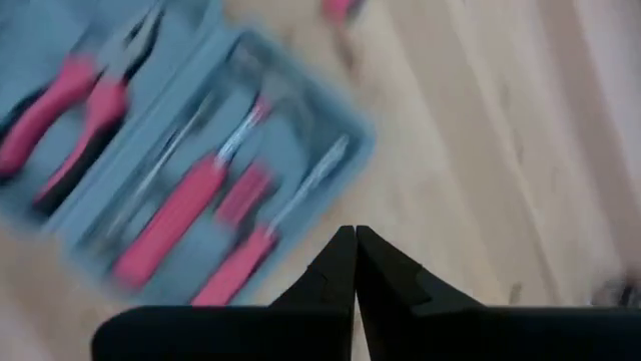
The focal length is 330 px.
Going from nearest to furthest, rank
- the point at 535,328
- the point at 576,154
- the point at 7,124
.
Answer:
the point at 535,328 → the point at 7,124 → the point at 576,154

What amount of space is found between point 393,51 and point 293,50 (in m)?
0.072

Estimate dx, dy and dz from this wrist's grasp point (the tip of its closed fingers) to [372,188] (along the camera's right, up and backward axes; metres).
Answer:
(0.026, 0.014, -0.138)

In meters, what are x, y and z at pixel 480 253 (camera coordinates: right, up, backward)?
(0.125, -0.056, -0.258)

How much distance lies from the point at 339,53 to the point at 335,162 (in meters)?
0.080

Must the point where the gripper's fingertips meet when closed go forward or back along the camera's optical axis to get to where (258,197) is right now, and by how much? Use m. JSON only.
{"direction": "forward", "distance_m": 0.118}

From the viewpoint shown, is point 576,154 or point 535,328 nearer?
point 535,328

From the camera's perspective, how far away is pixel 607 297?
269 mm

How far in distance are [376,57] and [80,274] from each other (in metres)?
0.273

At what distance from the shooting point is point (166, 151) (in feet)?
0.717

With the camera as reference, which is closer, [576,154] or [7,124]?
[7,124]

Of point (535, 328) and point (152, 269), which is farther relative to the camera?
point (152, 269)

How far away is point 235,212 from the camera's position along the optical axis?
0.744 feet

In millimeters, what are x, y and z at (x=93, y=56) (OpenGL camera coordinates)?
(-149, 82, -209)

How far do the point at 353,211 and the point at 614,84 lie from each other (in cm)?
22.4

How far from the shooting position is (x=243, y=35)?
20.8 centimetres

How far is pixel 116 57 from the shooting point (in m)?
0.209

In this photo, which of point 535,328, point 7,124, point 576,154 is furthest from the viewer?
point 576,154

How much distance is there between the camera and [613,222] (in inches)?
10.30

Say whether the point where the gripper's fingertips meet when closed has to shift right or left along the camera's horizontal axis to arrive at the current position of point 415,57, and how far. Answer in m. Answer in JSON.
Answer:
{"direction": "right", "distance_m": 0.057}

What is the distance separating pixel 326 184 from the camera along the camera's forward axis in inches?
8.87

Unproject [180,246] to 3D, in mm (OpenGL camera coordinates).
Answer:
(-103, -46, -233)

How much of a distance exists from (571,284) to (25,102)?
1.388 ft

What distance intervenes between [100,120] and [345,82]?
6.54 inches

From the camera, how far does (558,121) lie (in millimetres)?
250

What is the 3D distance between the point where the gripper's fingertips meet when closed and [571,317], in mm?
76

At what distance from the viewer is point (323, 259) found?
0.078m
